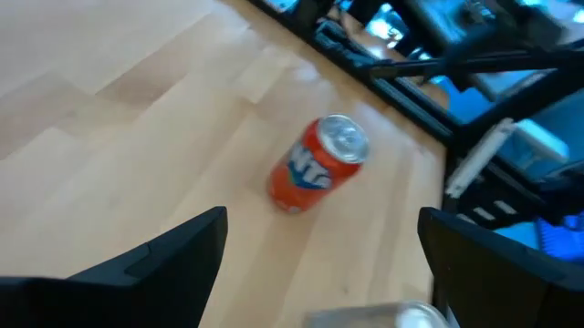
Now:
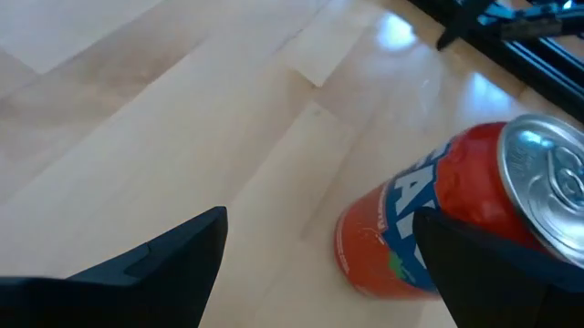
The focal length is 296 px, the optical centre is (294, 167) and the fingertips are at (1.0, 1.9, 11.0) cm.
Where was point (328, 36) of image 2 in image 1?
[262, 73]
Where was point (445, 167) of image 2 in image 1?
[306, 141]
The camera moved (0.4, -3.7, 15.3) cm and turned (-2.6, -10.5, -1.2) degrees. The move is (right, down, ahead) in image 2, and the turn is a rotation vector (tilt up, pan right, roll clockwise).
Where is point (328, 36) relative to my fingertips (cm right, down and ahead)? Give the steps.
In image 1: (262, 73)
Lens distortion: small
With the camera's turn undone = (262, 73) rotated by (2.6, 10.5, 1.2) degrees = (318, 58)
Shift in y = 58 - 36 = 22 px
Pixels from centre = 58 - 167 = -109 px
Depth = (focal length * move down - pixels from centre * move ahead) / shift = (296 * (-3.7) - (-109) * 15.3) / 22 = (-1095.2 - (-1667.7)) / 22 = 572.5 / 22 = 26.0 cm
Right of the camera = (x - centre x) * depth / focal length = (328 - 294) * 26.0 / 296 = 3.0 cm
Down from the camera = (y - centre y) * depth / focal length = (36 - 167) * 26.0 / 296 = -11.5 cm
From the fingertips = (right, down, depth) - fingertips = (3.0, -11.5, 26.0) - (1.0, 1.9, 11.0) = (2.0, -13.4, 15.0) cm
Between the fingers? no
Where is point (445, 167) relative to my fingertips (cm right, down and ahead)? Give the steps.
In image 1: (306, 141)
Lens distortion: small
With the camera's turn undone = (306, 141) rotated by (2.6, 10.5, 1.2) degrees = (362, 127)
Shift in x = 362 - 445 = -83 px
Pixels from centre = 362 - 294 = 68 px
Depth = (focal length * move right - pixels from centre * move ahead) / shift = (296 * 0.4 - 68 * 15.3) / (-83) = (118.4 - 1040.4) / (-83) = -922 / (-83) = 11.1 cm
Right of the camera = (x - centre x) * depth / focal length = (445 - 294) * 11.1 / 296 = 5.7 cm
Down from the camera = (y - centre y) * depth / focal length = (167 - 167) * 11.1 / 296 = 0.0 cm
From the fingertips = (right, down, depth) - fingertips = (5.7, 0.0, 11.1) - (1.0, 1.9, 11.0) = (4.7, -1.9, 0.1) cm
Between the fingers? maybe
